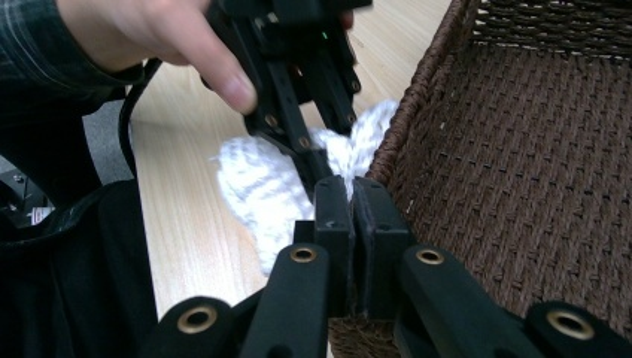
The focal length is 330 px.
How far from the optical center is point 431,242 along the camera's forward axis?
0.228 meters

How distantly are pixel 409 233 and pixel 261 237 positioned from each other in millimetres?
132

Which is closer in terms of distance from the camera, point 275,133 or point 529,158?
point 275,133

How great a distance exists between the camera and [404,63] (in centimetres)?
37.5

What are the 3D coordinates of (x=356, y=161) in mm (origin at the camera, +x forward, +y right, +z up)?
(182, 23, 10)

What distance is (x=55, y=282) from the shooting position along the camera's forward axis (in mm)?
276

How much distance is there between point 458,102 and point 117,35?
0.909ft

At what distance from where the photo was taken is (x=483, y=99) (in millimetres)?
298

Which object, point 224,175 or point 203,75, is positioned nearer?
point 203,75

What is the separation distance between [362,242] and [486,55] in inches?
12.96

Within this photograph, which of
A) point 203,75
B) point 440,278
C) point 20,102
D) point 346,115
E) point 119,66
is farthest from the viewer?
point 20,102

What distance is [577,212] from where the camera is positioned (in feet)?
0.751

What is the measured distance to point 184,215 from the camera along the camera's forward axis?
0.871 ft

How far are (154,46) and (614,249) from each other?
31.5cm

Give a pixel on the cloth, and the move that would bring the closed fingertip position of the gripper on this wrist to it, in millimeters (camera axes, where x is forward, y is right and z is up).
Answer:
[249,185], offset (94, -51, 2)

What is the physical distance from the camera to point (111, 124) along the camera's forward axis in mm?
1301

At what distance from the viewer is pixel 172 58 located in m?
0.197

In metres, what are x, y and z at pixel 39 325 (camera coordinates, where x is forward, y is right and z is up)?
(0.250, -0.214, -0.114)
